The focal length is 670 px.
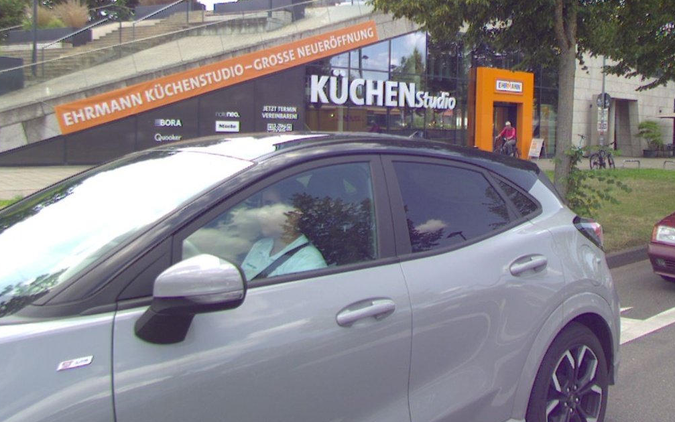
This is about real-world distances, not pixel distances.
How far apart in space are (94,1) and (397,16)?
39.0 metres

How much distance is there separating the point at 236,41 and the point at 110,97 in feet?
18.5

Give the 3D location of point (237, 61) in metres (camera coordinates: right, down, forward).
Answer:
(-3.27, -4.73, 21.67)

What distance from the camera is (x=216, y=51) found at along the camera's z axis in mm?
21523

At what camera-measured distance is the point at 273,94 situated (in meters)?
22.7

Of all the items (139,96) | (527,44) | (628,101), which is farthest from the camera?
(628,101)

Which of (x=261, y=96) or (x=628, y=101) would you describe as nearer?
(x=261, y=96)

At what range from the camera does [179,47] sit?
2408 cm

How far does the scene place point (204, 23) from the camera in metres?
26.1

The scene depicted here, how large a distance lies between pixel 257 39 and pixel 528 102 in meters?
14.3

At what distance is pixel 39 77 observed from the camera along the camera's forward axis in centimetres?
2116

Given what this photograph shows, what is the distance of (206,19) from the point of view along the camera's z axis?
2720cm

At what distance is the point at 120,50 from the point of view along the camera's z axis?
77.8 ft

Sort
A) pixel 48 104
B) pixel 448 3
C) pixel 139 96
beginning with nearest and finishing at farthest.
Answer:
pixel 448 3 < pixel 48 104 < pixel 139 96

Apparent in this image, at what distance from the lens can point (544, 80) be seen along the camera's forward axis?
51109 millimetres

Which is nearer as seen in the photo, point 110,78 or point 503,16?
point 503,16

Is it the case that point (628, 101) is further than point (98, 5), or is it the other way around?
point (98, 5)

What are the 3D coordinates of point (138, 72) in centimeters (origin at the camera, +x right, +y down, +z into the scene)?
(-602, -407, 2015)

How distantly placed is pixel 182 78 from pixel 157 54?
3141mm

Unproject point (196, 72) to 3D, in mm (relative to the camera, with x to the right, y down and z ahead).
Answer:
(-4453, -4204, 20870)

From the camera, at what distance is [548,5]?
9.38 m

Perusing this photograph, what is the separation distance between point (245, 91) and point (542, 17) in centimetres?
1374

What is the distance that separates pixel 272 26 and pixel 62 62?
7.44 meters
